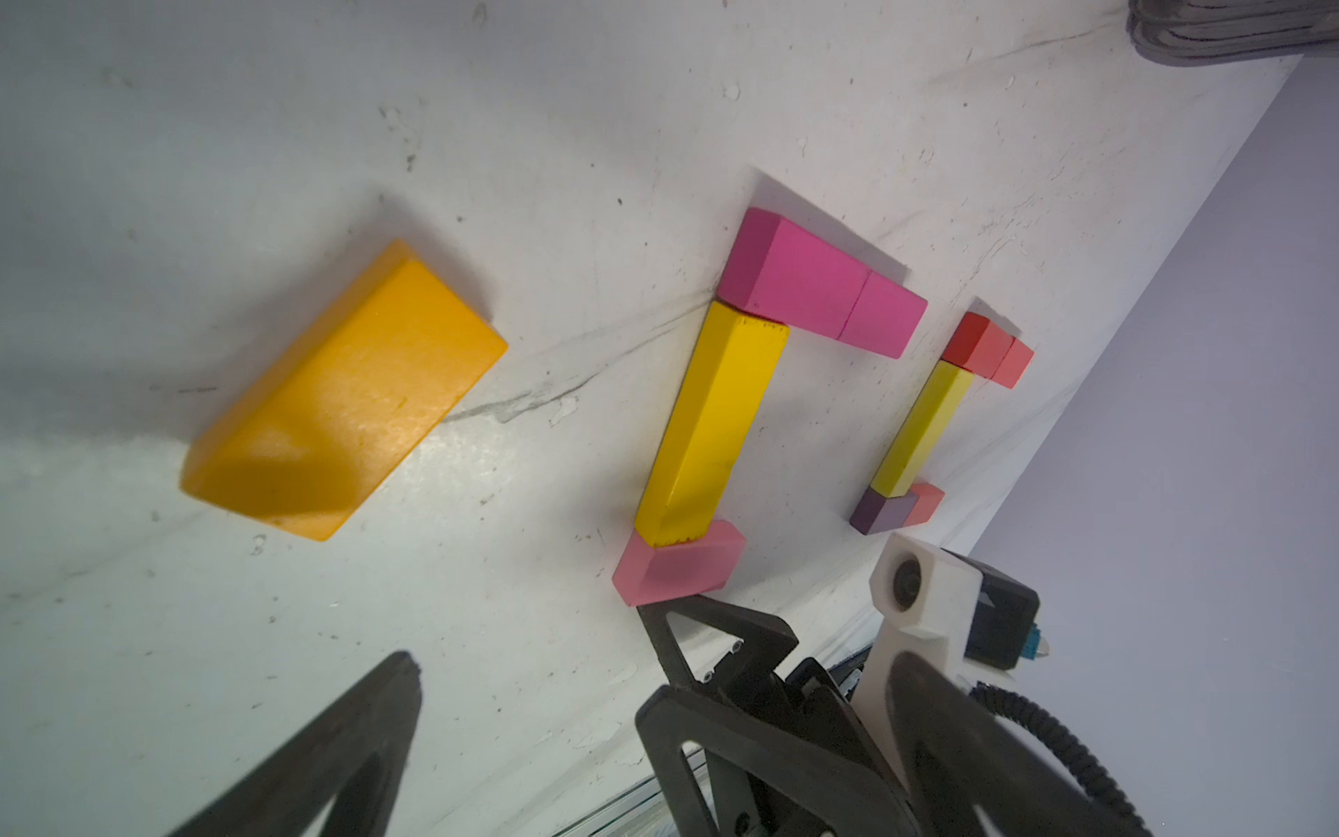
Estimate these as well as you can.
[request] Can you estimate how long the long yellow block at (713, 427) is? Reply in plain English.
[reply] Judging from the image, the long yellow block at (713, 427) is about 90mm long.
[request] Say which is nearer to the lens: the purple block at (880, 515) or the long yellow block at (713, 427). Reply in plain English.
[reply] Between the purple block at (880, 515) and the long yellow block at (713, 427), the lens is nearest to the long yellow block.
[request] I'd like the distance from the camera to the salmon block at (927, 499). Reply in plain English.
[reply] The camera is separated from the salmon block at (927, 499) by 361mm.
